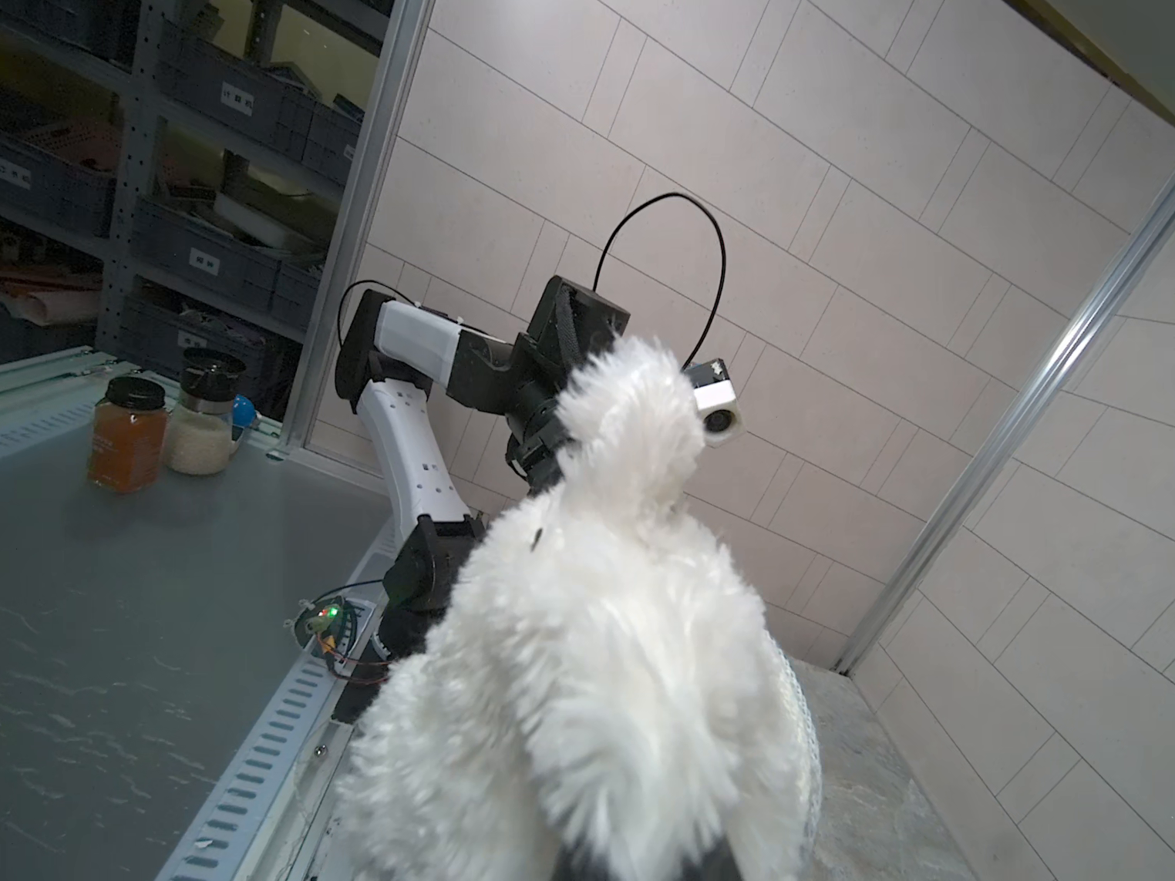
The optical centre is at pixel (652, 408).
Q: Can you work out the 3D position of the amber jar relative to the camera? Please use x right, y down, z forward and give the numbers in inches.
A: -19.6, -1.8, 20.4
Q: Using the camera axes x right, y down, z forward, what are the x, y, z coordinates of the plush in inches?
A: -0.2, 1.4, 2.9
